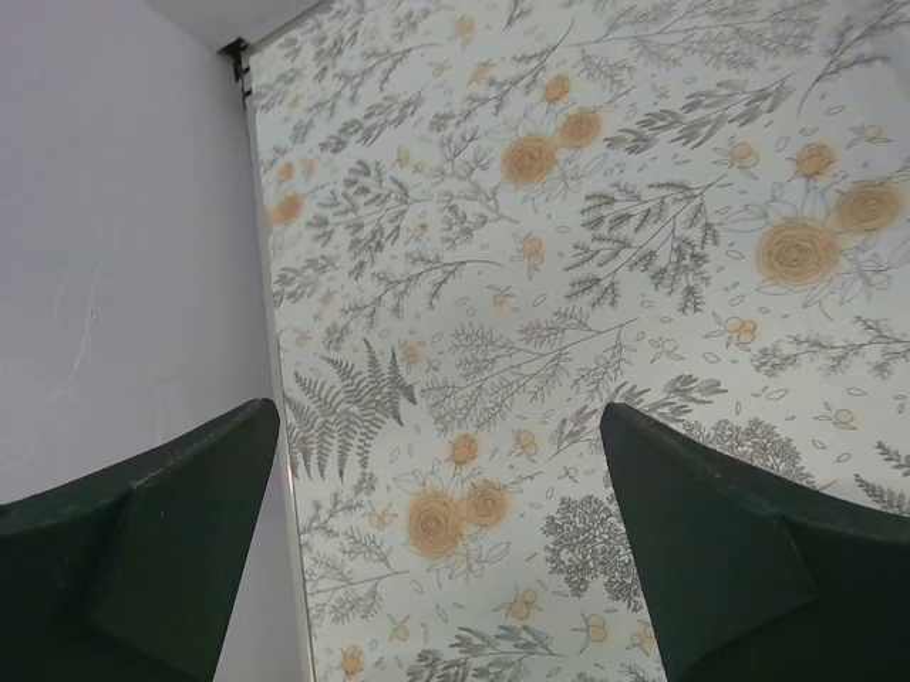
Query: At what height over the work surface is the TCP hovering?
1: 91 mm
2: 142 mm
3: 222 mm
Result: 3: 222 mm
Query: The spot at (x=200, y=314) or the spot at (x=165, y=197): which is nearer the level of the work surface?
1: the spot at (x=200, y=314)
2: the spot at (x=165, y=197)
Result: 1: the spot at (x=200, y=314)
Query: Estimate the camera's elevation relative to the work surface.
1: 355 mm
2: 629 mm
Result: 1: 355 mm
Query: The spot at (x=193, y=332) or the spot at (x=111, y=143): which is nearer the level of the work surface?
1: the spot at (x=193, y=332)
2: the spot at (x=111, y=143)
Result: 1: the spot at (x=193, y=332)
